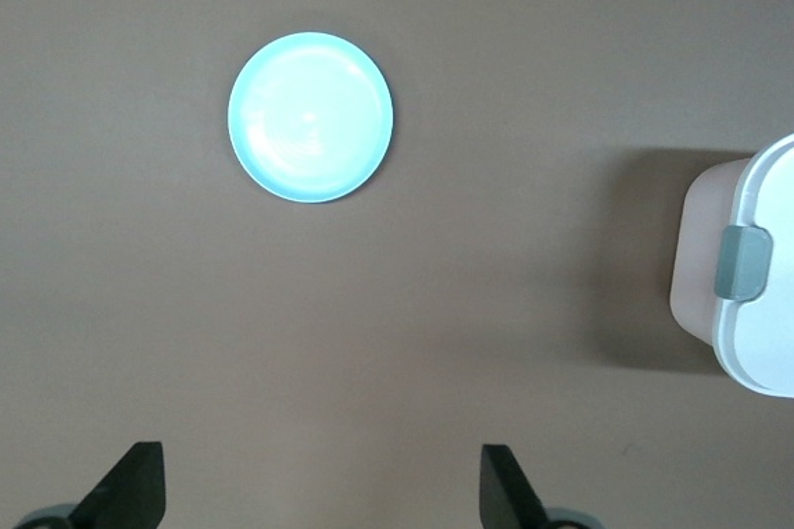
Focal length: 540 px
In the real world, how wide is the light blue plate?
roughly 18.5 cm
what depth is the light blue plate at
roughly 61.0 cm
